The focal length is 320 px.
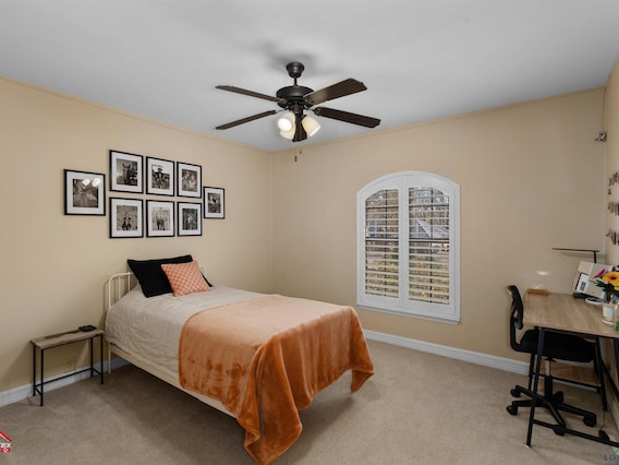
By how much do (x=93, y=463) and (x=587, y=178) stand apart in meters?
4.48

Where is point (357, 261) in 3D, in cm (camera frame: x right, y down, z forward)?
(66, 39, 439)

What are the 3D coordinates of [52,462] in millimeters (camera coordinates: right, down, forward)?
(-1634, 1459, 2027)

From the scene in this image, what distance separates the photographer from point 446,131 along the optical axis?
12.2 feet

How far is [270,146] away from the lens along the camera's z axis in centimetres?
494

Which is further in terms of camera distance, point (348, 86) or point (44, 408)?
point (44, 408)

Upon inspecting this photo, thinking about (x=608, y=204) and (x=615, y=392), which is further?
(x=608, y=204)

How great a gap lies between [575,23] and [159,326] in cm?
367

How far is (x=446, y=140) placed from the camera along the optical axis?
372cm

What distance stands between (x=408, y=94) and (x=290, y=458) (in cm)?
312

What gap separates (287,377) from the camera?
2.12 meters

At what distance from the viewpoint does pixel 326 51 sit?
2314mm

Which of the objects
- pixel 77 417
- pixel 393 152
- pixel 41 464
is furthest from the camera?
pixel 393 152

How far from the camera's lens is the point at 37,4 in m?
1.81

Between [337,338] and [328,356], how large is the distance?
177mm

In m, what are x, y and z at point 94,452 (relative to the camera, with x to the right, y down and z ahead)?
(-1.43, 1.46, 2.12)

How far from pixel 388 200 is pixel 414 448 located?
2718mm

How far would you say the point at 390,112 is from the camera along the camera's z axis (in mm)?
3561

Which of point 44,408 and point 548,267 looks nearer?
point 44,408

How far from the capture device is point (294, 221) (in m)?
5.03

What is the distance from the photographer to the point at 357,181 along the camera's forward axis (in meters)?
4.39

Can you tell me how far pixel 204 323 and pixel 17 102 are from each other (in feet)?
8.30

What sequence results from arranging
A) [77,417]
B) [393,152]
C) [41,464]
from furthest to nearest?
[393,152], [77,417], [41,464]
